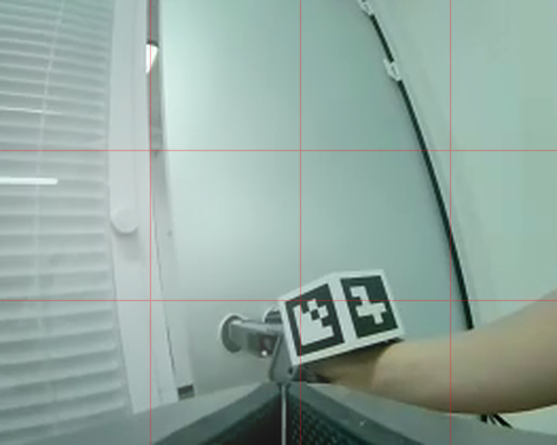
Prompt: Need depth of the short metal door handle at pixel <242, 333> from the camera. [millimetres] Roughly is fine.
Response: About 358mm.

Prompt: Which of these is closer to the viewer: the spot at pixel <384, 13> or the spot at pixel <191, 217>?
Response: Looks like the spot at pixel <191, 217>.

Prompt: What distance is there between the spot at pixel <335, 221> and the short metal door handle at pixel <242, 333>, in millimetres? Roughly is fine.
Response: Close to 326mm.

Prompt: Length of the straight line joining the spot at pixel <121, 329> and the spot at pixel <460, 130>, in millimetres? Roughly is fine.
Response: 1196mm or so.

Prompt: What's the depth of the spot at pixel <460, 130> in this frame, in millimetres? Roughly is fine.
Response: 1048mm from the camera.

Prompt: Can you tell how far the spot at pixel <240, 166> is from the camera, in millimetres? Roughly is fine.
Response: It's roughly 511mm from the lens.

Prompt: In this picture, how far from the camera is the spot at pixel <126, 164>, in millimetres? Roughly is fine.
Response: The camera is 382mm from the spot at pixel <126, 164>.

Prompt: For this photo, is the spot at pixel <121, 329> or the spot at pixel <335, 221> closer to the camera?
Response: Looks like the spot at pixel <121, 329>.

